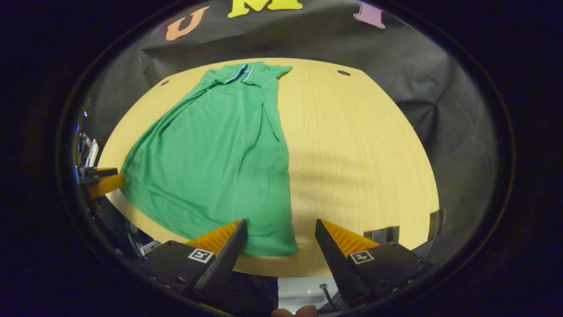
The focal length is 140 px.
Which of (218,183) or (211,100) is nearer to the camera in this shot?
(218,183)

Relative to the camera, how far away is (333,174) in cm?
18.5

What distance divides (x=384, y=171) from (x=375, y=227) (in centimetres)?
10.4

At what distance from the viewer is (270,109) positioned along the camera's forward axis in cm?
24.7

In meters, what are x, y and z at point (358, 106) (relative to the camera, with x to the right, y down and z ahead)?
(0.182, -0.152, 0.277)

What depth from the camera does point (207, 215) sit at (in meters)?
0.146

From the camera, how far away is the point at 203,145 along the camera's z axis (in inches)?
7.96

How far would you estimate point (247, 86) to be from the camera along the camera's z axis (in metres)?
0.299

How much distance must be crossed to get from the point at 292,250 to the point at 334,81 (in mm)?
476

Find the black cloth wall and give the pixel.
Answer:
[409, 75]

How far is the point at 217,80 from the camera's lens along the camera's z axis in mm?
294

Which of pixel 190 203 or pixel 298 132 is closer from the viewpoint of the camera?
pixel 190 203

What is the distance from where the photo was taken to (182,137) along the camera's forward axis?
0.208 m

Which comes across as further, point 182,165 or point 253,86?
point 253,86

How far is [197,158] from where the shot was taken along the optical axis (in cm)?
18.9

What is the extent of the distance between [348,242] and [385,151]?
0.209m

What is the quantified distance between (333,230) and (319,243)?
0.087 feet

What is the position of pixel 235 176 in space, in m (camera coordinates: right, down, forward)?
(-0.061, 0.021, 0.177)
